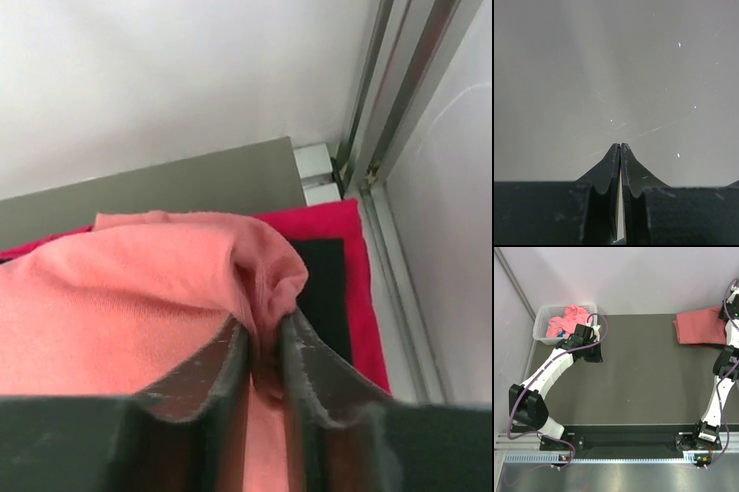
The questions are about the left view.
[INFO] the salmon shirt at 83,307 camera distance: 17.4 centimetres
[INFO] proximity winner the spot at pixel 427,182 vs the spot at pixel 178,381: the spot at pixel 178,381
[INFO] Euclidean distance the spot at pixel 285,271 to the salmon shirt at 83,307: 7.9 centimetres
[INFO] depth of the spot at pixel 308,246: 20.2 centimetres
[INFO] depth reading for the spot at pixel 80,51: 18.1 centimetres
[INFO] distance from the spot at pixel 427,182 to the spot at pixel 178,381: 18.5 centimetres
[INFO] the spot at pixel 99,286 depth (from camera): 17.4 centimetres
